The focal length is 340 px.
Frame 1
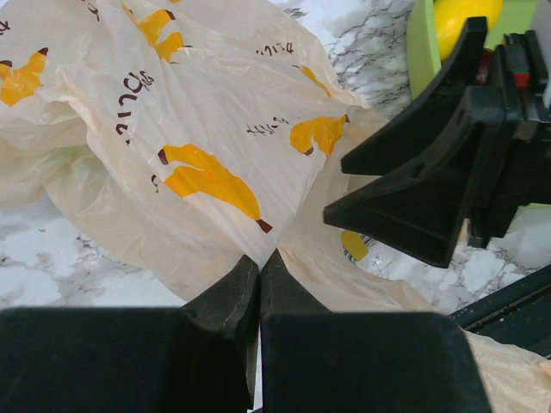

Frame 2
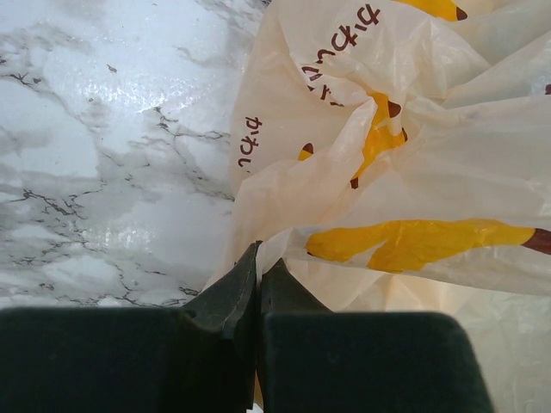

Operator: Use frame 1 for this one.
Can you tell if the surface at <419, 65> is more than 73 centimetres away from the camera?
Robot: no
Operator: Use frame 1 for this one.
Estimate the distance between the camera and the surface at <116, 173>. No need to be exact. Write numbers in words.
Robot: sixteen centimetres
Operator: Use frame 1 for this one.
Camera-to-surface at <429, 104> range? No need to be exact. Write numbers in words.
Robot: twenty centimetres
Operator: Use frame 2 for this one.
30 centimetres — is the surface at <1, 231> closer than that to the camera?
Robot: yes
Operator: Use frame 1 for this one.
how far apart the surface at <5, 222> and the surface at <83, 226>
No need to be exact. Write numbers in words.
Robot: ten centimetres
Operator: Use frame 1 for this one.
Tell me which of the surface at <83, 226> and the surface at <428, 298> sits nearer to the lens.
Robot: the surface at <83, 226>
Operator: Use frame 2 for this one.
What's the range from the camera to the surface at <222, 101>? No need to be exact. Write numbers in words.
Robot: twenty-one centimetres
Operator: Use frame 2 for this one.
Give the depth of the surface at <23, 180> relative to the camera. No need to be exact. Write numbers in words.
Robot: twenty centimetres
